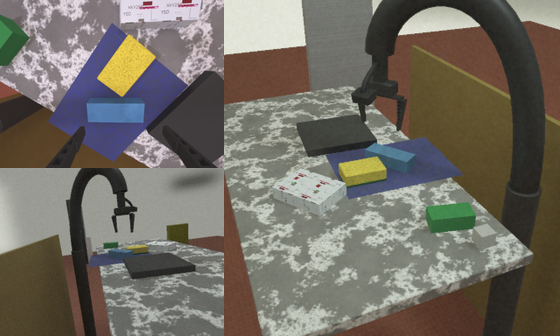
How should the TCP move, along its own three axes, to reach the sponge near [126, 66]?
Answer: Right 0.013 m / up 0.083 m / forward 0.091 m
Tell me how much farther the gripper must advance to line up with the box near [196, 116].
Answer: 0.103 m
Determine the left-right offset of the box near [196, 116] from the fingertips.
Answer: Right 0.198 m
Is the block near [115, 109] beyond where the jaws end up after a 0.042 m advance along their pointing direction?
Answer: Yes
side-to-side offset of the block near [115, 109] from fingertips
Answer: Left 0.009 m
